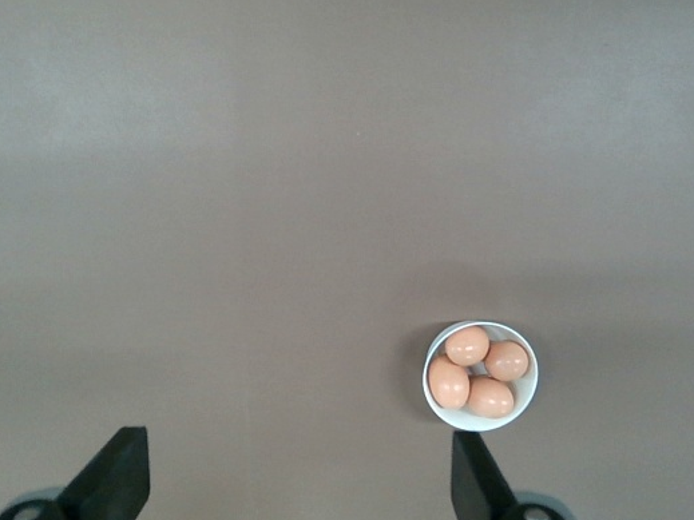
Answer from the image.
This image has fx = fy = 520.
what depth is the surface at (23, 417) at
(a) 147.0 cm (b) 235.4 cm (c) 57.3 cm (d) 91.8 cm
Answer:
(c) 57.3 cm
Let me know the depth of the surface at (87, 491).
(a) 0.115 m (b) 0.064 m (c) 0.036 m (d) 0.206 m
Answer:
(a) 0.115 m
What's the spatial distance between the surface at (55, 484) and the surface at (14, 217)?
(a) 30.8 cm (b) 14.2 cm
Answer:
(a) 30.8 cm
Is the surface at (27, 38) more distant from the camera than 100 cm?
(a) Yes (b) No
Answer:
(b) No
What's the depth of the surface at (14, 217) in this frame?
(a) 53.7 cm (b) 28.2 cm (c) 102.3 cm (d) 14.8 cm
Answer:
(a) 53.7 cm
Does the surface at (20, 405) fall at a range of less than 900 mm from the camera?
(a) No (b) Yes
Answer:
(b) Yes
